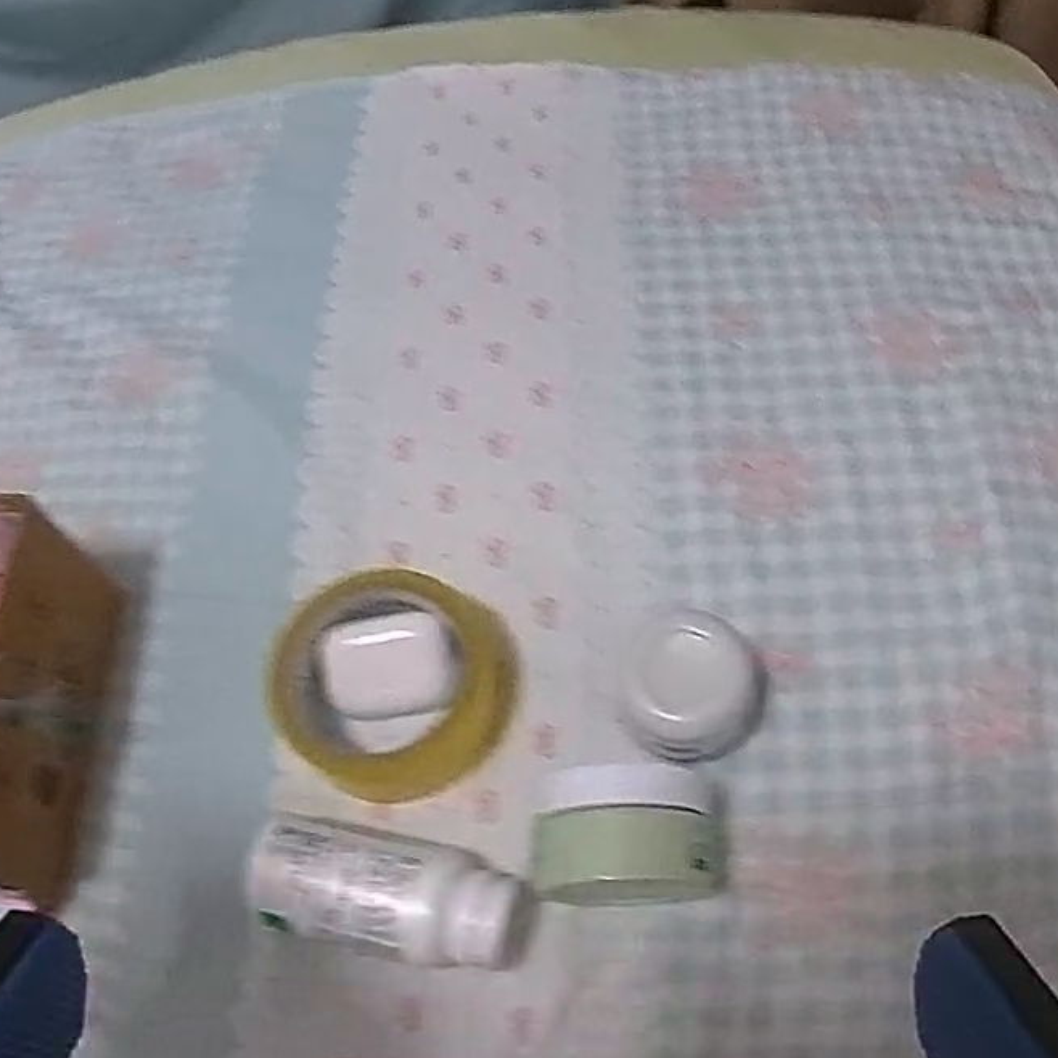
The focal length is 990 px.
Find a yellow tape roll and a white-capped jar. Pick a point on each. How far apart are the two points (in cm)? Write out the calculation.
Yellow tape roll: pixel (479, 697), depth ≈ 38.9 cm
White-capped jar: pixel (695, 677), depth ≈ 36.3 cm
Offset across the image ≈ 8.1 cm
Depth offset = 38.9 − 36.3 = 2.6 cm
Straight-line distance = √(offset across the image² + depth offset²) = √(8.1² + 2.6²) = 8.5 cm
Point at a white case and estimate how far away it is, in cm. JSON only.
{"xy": [377, 663], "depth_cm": 40.9}
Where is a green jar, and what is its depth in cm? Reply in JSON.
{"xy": [629, 833], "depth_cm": 33.0}
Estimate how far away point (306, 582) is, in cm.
45.2
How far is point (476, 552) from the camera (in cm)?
44.4
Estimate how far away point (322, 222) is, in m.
0.556
